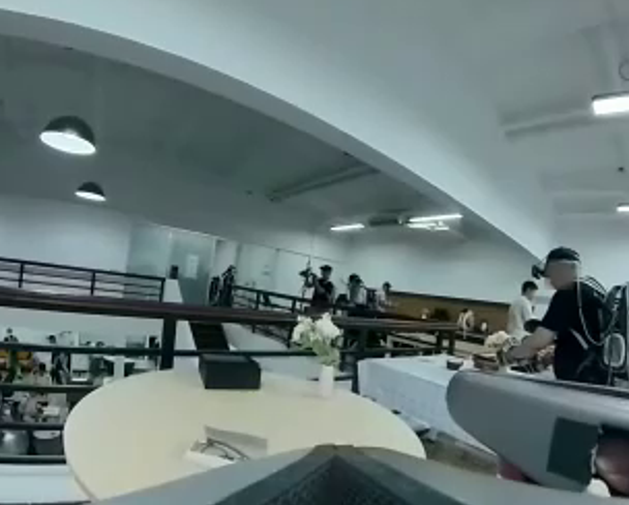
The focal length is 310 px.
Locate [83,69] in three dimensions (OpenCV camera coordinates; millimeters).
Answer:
(-2747, -2264, 3091)

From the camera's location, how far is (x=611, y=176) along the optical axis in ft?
12.036

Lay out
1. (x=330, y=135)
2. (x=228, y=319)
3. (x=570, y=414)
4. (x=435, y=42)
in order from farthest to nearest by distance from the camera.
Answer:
(x=435, y=42), (x=330, y=135), (x=228, y=319), (x=570, y=414)

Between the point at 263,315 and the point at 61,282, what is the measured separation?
5.530m

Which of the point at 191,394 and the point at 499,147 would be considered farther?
the point at 499,147

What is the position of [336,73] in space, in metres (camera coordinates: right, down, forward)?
(0.128, -1.142, 1.883)

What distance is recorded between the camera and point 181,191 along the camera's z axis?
6.023m

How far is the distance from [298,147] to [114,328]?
526.9cm

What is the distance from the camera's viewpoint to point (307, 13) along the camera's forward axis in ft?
5.783

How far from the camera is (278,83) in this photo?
1.623 meters

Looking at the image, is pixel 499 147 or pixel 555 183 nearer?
pixel 499 147

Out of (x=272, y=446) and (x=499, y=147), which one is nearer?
(x=272, y=446)

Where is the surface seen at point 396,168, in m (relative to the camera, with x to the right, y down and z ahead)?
(0.598, -0.631, 2.265)

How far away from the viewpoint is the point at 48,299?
3.425 ft

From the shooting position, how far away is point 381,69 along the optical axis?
2152mm

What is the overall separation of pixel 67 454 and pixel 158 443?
0.643 feet

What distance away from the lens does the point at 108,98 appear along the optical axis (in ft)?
12.160

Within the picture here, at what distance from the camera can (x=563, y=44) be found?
2.081m

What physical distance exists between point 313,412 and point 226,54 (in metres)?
1.659

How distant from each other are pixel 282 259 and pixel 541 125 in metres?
5.491

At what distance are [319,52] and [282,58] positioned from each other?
30.8 cm

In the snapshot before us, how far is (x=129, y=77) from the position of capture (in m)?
3.326

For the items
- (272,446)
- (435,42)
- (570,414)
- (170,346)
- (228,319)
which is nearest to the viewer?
(570,414)
